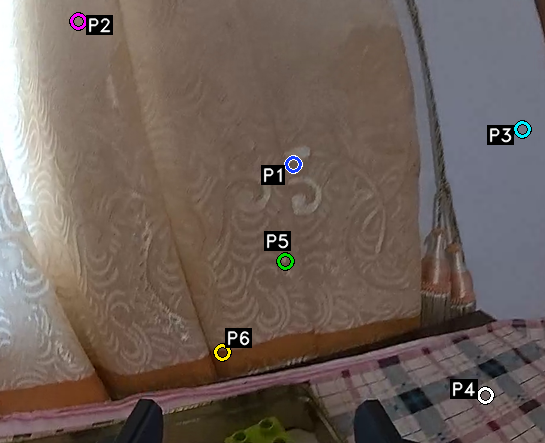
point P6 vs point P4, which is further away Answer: Point P6.
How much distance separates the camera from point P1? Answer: 26.9 cm.
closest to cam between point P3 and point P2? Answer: Point P2.
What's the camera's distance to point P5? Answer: 28.7 cm.
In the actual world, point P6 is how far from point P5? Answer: 9.6 cm.
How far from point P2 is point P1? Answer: 19.5 cm.
